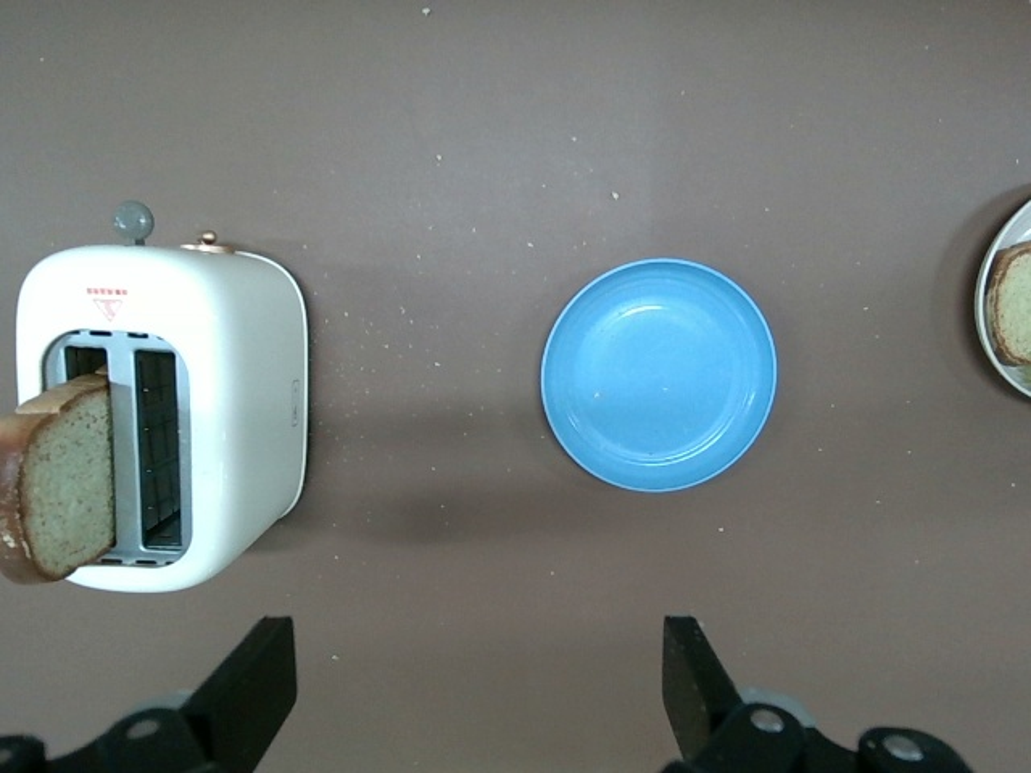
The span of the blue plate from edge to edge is 19.7 cm.
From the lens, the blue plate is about 53.7 cm away.
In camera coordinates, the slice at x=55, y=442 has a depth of 33.7 cm.
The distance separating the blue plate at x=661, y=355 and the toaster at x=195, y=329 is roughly 35.6 cm.
